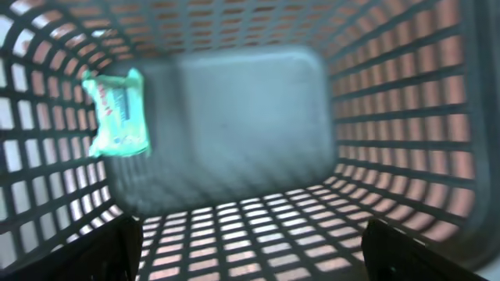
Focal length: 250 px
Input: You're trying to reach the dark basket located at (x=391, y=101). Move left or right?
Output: right
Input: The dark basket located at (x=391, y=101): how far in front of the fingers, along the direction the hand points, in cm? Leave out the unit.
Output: 21.7
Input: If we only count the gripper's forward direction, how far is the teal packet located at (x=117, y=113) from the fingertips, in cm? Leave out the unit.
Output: 23.3
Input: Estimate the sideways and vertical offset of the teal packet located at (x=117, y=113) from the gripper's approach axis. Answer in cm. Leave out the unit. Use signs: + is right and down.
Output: (-17.0, 3.8)
